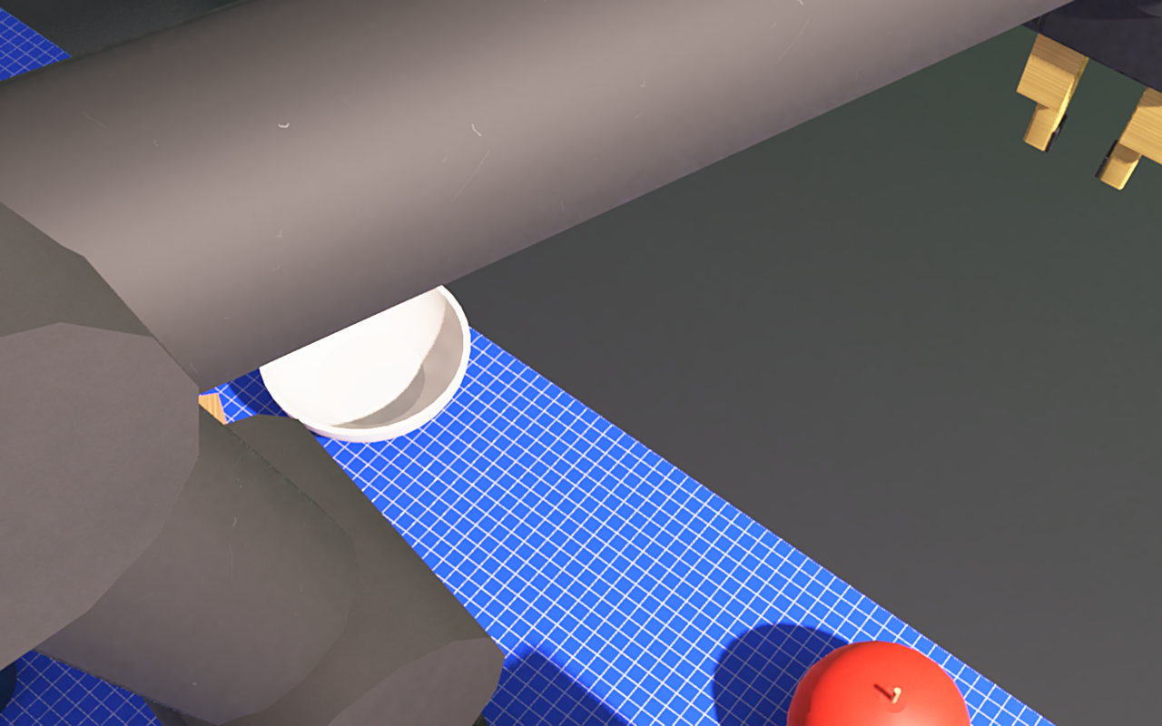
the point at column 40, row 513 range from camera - 31.9 centimeters.
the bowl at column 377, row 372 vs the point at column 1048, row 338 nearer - The bowl at column 377, row 372.
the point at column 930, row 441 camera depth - 154.7 centimeters.
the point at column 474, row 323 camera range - 161.7 centimeters.
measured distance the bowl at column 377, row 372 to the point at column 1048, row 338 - 97.7 centimeters.
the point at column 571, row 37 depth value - 37.0 centimeters.
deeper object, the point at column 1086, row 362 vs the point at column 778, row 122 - The point at column 1086, row 362.
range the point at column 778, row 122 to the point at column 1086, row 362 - 126.6 centimeters.
